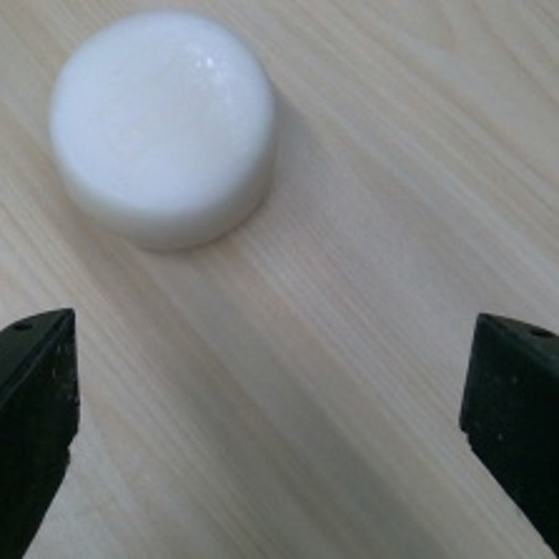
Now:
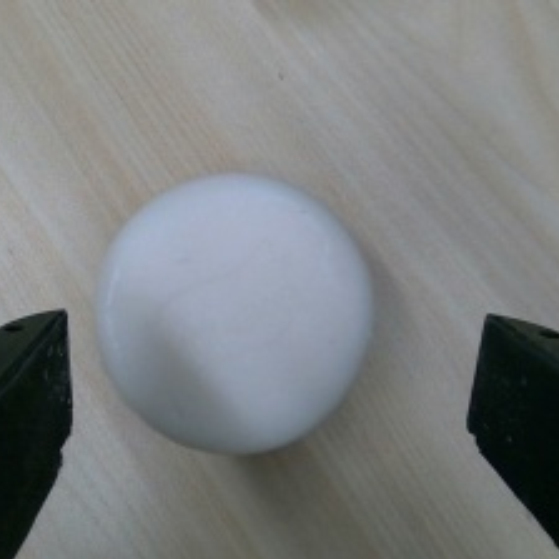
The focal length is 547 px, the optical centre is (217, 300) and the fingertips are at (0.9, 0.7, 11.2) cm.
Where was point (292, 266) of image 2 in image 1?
[202, 70]
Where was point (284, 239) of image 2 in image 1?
[195, 50]
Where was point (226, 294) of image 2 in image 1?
[152, 94]
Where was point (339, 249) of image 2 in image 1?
[240, 57]
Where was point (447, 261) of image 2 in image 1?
[346, 98]
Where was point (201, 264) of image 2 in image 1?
[130, 74]
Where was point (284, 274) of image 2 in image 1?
[197, 76]
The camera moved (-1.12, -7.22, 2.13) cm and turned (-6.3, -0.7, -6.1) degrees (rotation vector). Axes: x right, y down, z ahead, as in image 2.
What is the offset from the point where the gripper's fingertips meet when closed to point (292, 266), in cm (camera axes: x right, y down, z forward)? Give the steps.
Match in image 1: (202, 70)
Lens distortion: small
With the camera's turn undone = (202, 70) rotated by (6.3, 0.7, 6.1) degrees = (237, -4)
Disparity in y = -4 − 266 = -270 px
Pixels from centre = -4 − 300 = -304 px
Depth = (focal length × move down − pixels from centre × move ahead) ÷ disparity = (547 × (-7.22) − (-304) × 2.13) ÷ (-270) = (-3949.34 − (-647.52)) ÷ (-270) = -3301.82 ÷ (-270) = 12.2 cm
Right of the camera = (x − centre x) × depth ÷ focal length = (292 − 217) × 12.2 ÷ 547 = 1.7 cm
Down from the camera = (y − centre y) × depth ÷ focal length = (266 − 300) × 12.2 ÷ 547 = -0.8 cm
Offset = (right, down, depth) − fingertips = (1.7, -0.8, 12.2) − (0.9, 0.7, 11.2) = (0.8, -1.5, 1.0) cm
Is that point where the fingertips would close? maybe
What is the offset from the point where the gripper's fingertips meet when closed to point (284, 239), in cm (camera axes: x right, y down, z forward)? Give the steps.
Match in image 1: (195, 50)
Lens distortion: small
With the camera's turn undone = (195, 50) rotated by (6.3, 0.7, 6.1) degrees = (232, -27)
Disparity in y = -27 − 239 = -266 px
Pixels from centre = -27 − 300 = -327 px
Depth = (focal length × move down − pixels from centre × move ahead) ÷ disparity = (547 × (-7.22) − (-327) × 2.13) ÷ (-266) = (-3949.34 − (-696.51)) ÷ (-266) = -3252.83 ÷ (-266) = 12.2 cm
Right of the camera = (x − centre x) × depth ÷ focal length = (284 − 217) × 12.2 ÷ 547 = 1.5 cm
Down from the camera = (y − centre y) × depth ÷ focal length = (239 − 300) × 12.2 ÷ 547 = -1.4 cm
Offset = (right, down, depth) − fingertips = (1.5, -1.4, 12.2) − (0.9, 0.7, 11.2) = (0.6, -2.1, 1.0) cm
Is that point where the fingertips would close? no
